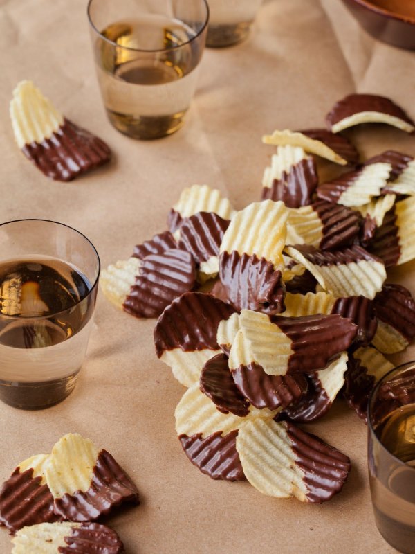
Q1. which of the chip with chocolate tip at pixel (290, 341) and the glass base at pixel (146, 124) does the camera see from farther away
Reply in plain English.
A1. It's the glass base.

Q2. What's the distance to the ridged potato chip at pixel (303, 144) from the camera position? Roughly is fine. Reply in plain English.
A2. 74 centimetres.

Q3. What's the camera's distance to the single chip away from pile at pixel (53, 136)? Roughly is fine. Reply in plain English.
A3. Roughly 76 centimetres.

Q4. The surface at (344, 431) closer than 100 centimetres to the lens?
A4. Yes

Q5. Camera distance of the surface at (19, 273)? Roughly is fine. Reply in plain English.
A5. 63 centimetres from the camera.

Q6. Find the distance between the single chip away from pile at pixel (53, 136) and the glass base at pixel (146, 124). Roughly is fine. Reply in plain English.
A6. About 6 centimetres, straight-line.

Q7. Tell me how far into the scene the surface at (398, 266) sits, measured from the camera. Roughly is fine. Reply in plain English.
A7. It's about 70 centimetres away.

